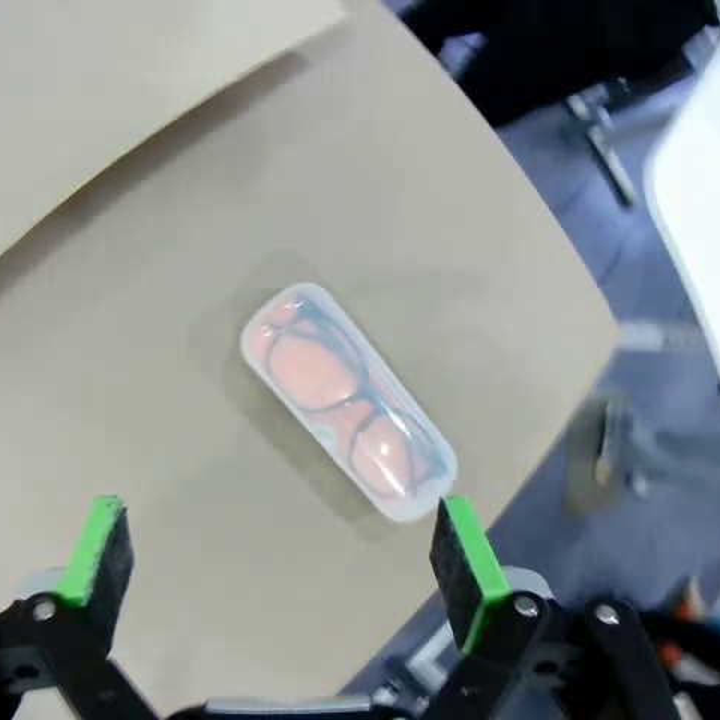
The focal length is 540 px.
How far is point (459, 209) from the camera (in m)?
0.364
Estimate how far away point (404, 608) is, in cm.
36.1
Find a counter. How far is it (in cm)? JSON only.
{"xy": [65, 374], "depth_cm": 27.7}
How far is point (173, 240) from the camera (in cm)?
29.6
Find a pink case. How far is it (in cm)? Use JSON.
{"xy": [350, 402], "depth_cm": 33.5}
